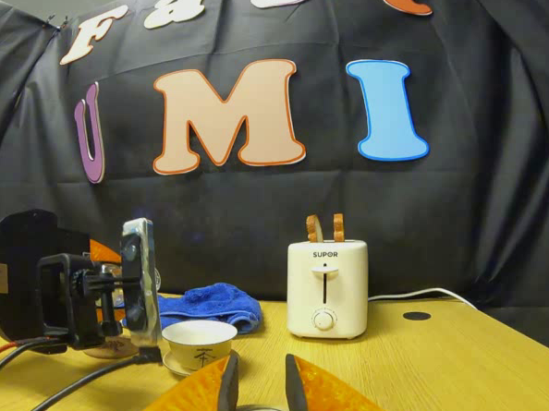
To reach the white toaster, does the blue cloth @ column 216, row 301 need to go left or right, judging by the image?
right
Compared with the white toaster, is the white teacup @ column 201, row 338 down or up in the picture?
down
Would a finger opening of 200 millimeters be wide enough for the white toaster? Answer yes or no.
yes
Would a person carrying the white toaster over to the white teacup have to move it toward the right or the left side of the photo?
left
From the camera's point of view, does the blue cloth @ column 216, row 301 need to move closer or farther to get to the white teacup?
closer
